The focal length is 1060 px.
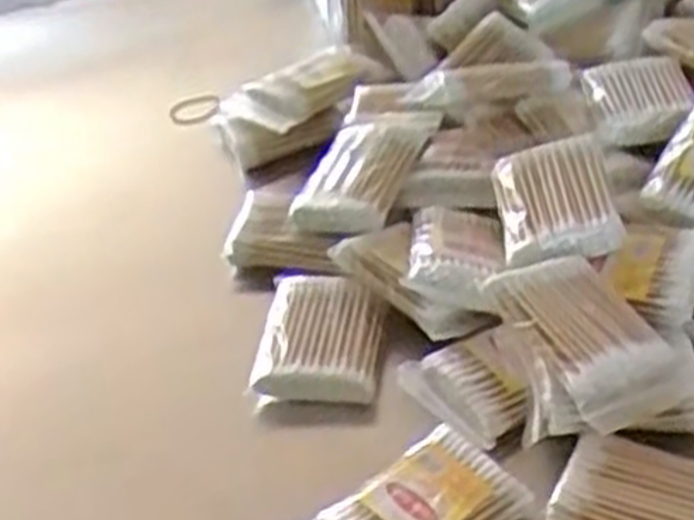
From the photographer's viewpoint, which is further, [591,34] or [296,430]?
[591,34]

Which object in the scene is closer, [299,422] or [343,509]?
[343,509]

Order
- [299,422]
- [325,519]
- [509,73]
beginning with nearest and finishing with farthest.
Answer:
[325,519] → [299,422] → [509,73]

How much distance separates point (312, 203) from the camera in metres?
0.595

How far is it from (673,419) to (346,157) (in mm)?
252

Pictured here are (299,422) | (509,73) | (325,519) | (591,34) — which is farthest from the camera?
(591,34)

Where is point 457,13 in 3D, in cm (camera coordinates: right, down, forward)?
(7.7, -17.2, 73.6)

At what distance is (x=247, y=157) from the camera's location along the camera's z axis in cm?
71.8

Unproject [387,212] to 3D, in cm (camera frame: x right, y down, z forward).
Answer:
(2.2, -2.6, 58.0)

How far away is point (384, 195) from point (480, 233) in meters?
0.058

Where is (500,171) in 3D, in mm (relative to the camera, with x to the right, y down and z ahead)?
(83, -48, 567)

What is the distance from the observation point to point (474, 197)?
58.6cm

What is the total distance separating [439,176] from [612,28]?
179 millimetres

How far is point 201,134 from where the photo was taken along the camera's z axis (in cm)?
74.6

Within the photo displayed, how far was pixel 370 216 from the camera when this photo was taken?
1.865 ft

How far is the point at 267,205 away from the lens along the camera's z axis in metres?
0.605

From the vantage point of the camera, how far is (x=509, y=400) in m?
0.484

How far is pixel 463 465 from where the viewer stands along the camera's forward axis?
0.453 meters

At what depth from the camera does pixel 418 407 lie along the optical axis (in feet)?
1.676

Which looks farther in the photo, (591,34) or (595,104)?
(591,34)

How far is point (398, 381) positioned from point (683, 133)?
7.91 inches

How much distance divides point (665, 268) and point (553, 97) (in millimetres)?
157

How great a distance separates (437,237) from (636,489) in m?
0.174
